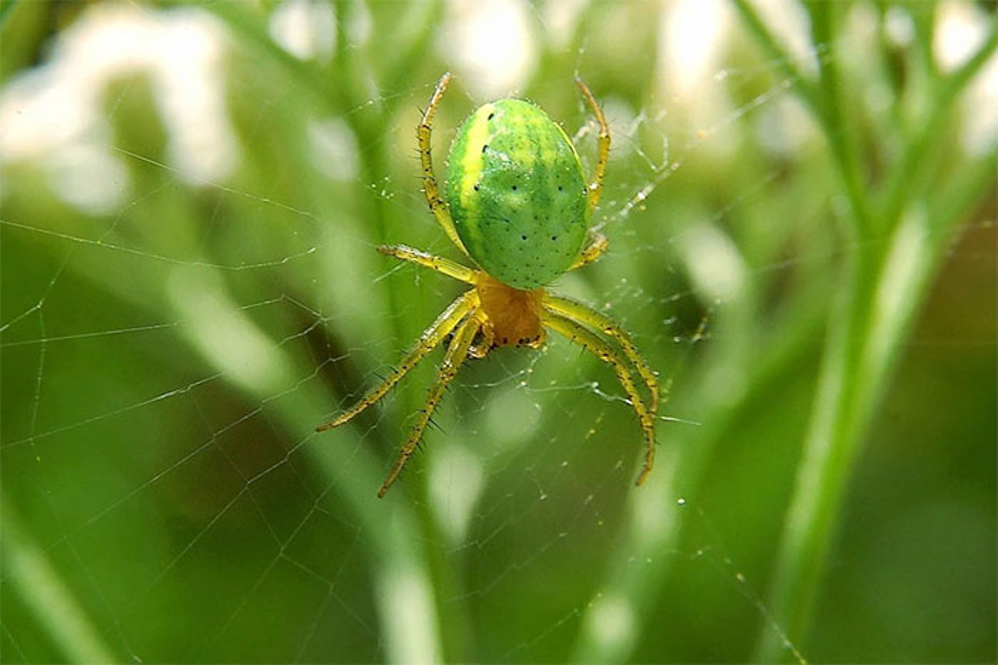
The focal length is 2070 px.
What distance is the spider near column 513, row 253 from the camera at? I'd estimate 6 centimeters.
